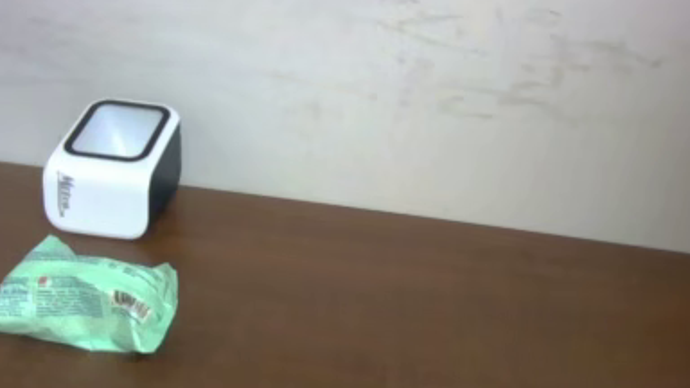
the green packet max extent = 10.6 cm
width of the green packet = 5.3 cm
the green packet observed depth = 35.3 cm
